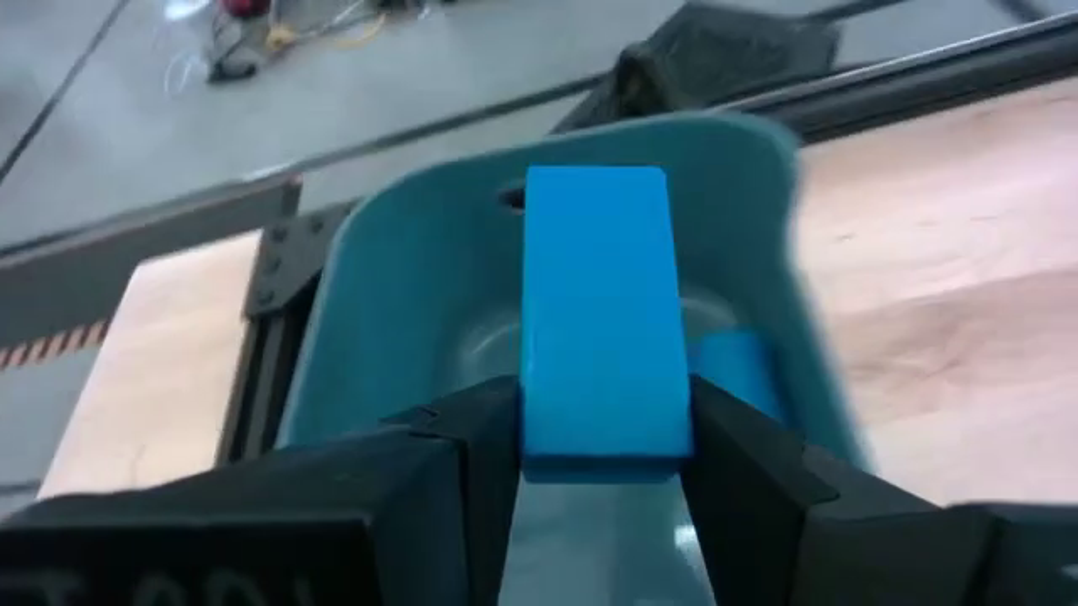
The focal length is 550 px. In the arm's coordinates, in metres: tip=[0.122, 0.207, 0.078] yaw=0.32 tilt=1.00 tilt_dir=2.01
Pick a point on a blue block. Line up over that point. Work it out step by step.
Blue block: pixel (603, 364)
Going straight down, the gripper lands at: (595, 403)
Error right in the picture ≈ 0.003 m
Error up in the picture ≈ 0.001 m
Picture right, in the arm's axes = (cos(yaw), sin(yaw)) = (cos(0.32), sin(0.32)) = (0.949, 0.315)
Picture up, in the arm's axes = (-sin(yaw), cos(yaw)) = (-0.315, 0.949)
Move = error right · picture right + error up · picture up = 0.003 · (0.949, 0.315) + 0.001 · (-0.315, 0.949) = (0.003, 0.002) m
Goal = tip + move = (0.122, 0.207) + (0.003, 0.002) = (0.125, 0.209) m
Length of the move = √(0.003² + 0.002²) = 0.004 m
Lined up already (within 0.02 m)? 0.004 < 0.02, so yes
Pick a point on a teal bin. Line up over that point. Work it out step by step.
Teal bin: pixel (413, 335)
Going straight down, the gripper lands at: (595, 403)
Error right in the picture ≈ -0.073 m
Error up in the picture ≈ 0.065 m
Picture right, in the arm's axes = (cos(yaw), sin(yaw)) = (cos(0.32), sin(0.32)) = (0.949, 0.315)
Picture up, in the arm's axes = (-sin(yaw), cos(yaw)) = (-0.315, 0.949)
Move = error right · picture right + error up · picture up = -0.073 · (0.949, 0.315) + 0.065 · (-0.315, 0.949) = (-0.090, 0.039) m
Goal = tip + move = (0.122, 0.207) + (-0.090, 0.039) = (0.032, 0.246) m
Length of the move = √((-0.090)² + 0.039²) = 0.098 m
Lined up already (within 0.02 m)? 0.098 ≥ 0.02, so no
